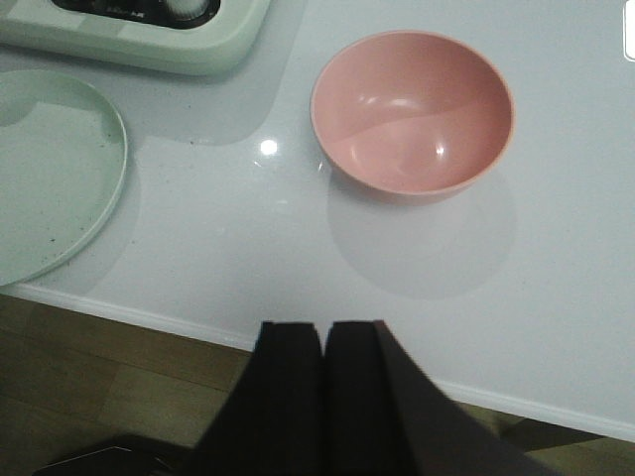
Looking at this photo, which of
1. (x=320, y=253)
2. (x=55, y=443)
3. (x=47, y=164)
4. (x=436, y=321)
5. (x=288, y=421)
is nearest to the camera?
(x=288, y=421)

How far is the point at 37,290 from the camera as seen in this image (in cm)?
34.0

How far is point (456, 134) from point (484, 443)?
31.2cm

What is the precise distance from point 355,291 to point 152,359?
88.8 centimetres

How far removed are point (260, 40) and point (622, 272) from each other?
1.109ft

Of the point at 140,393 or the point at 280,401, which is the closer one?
the point at 280,401

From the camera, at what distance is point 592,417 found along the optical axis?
0.299 meters

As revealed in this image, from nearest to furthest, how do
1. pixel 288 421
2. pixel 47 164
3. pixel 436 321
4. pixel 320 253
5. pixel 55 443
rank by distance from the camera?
pixel 288 421
pixel 436 321
pixel 320 253
pixel 47 164
pixel 55 443

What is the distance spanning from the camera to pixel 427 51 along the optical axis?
0.354m

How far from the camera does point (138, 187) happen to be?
0.373 meters

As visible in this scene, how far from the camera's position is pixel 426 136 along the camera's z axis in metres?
0.370

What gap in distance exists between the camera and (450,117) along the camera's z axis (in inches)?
14.30

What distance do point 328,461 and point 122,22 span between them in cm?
37.1

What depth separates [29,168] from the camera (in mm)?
378

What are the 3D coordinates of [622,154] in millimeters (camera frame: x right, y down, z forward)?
(235, -55, 377)

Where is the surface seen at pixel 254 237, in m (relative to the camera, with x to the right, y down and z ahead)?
(-0.044, 0.008, 0.356)

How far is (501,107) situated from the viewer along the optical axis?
329 mm

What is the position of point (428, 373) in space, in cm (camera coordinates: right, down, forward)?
(7.3, 9.4, 31.4)

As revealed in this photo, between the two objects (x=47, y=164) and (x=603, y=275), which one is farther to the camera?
(x=47, y=164)

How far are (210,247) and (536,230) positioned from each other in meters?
0.234

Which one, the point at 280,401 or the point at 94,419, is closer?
the point at 280,401

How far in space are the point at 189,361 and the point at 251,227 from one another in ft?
2.693

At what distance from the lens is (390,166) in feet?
1.200
